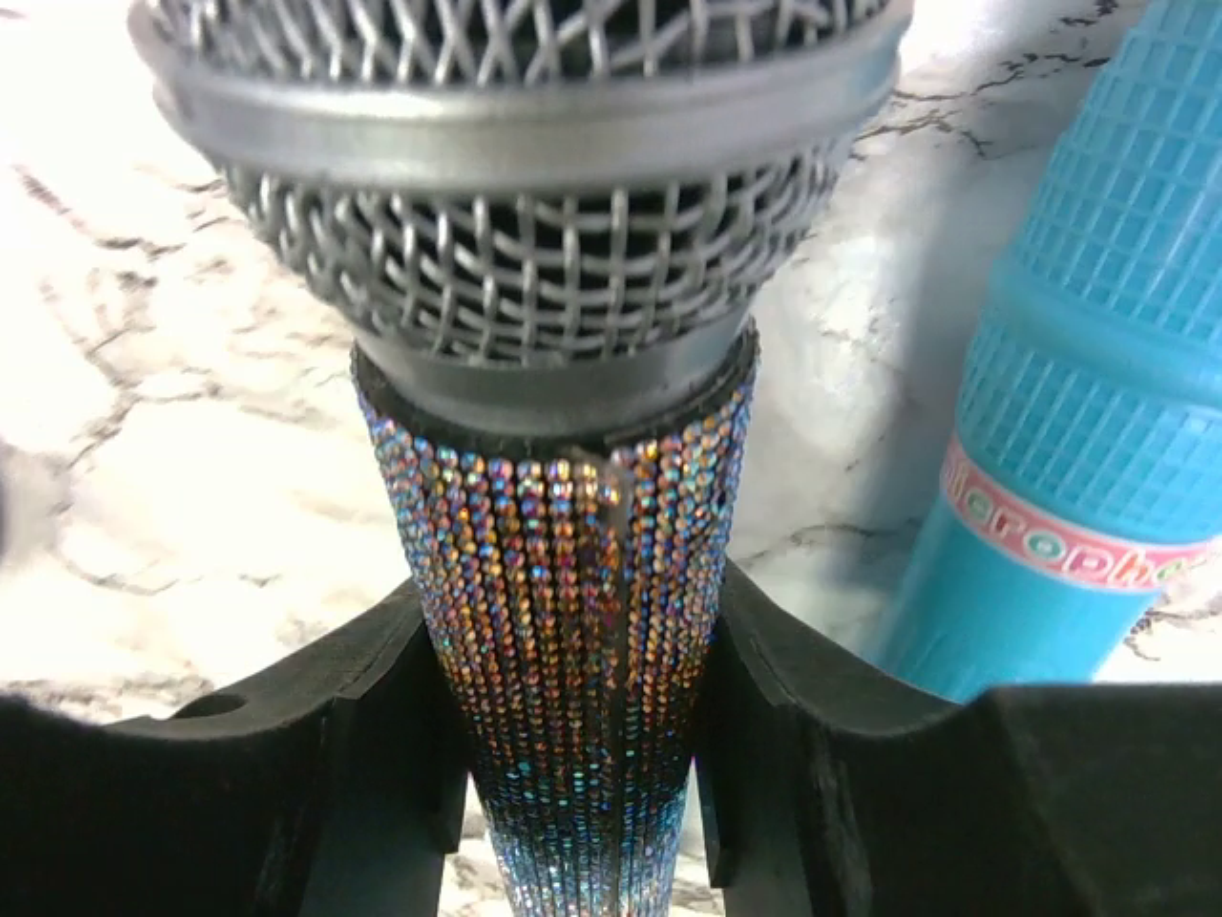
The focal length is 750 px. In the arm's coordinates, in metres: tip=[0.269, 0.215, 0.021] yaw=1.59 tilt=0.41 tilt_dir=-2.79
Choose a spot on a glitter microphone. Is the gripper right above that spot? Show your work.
Glitter microphone: at (545, 199)
Going straight down, the gripper lands at: (593, 535)
Error right in the picture ≈ 0.014 m (measured parallel to the ground, though from here the point appears left of the landing spot)
Error up in the picture ≈ 0.080 m
Picture right, in the arm's axes = (cos(yaw), sin(yaw)) = (cos(1.59), sin(1.59)) = (-0.019, 1.000)
Picture up, in the arm's axes = (-sin(yaw), cos(yaw)) = (-1.000, -0.019)
Move = error right · picture right + error up · picture up = 0.014 · (-0.019, 1.000) + 0.080 · (-1.000, -0.019) = (-0.080, 0.012) m
Target = tip + move = (0.269, 0.215) + (-0.080, 0.012) = (0.189, 0.227) m
Length of the move = √((-0.080)² + 0.012²) = 0.081 m
Lined up (within 0.02 m)? 0.081 ≥ 0.02, so no
